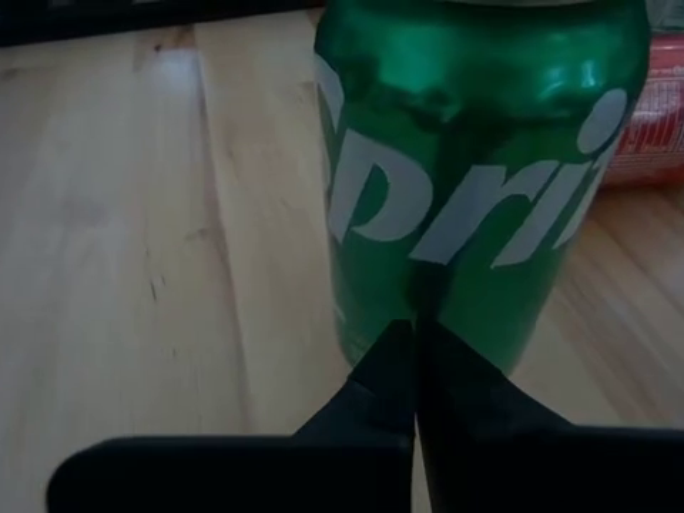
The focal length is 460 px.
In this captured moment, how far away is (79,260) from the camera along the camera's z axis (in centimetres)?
20.2

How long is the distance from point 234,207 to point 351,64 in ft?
0.49

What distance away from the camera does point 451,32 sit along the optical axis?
0.252 ft

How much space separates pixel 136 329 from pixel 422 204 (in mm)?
131

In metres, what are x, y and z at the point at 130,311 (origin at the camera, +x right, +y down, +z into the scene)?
(-0.082, 0.021, 0.182)

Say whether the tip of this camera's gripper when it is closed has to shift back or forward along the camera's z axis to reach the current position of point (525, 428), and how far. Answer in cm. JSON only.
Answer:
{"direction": "back", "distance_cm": 5.1}

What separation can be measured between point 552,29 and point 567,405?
12.0 cm

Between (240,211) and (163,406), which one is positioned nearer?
(163,406)

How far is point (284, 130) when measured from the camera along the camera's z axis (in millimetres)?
268

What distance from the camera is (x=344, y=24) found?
8.6 centimetres

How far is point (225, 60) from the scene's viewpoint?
1.100ft

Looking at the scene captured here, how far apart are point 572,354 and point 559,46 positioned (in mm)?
120

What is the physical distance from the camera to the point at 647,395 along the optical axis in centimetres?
14.9

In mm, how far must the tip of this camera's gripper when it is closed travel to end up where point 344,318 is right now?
29

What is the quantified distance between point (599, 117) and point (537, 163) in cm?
1.3

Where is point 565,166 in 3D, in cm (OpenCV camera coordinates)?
(4.3, -1.7, 8.7)

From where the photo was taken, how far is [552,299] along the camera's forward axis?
17.8cm

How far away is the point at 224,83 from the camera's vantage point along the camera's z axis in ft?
1.02

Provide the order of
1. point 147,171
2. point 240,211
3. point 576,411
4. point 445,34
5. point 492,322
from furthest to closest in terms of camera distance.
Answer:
point 147,171 → point 240,211 → point 576,411 → point 492,322 → point 445,34

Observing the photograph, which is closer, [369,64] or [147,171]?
[369,64]

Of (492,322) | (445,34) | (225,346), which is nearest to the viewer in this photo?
(445,34)

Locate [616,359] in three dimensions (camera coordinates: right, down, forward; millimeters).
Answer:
(97, 37, 159)

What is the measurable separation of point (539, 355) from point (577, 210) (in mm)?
78

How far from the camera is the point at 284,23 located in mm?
380

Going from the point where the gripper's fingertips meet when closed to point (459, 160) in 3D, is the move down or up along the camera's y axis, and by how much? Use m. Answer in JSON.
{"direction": "up", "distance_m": 0.037}

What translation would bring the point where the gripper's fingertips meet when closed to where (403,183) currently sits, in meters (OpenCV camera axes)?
(-0.002, -0.033, -0.018)

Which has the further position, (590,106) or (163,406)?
(163,406)
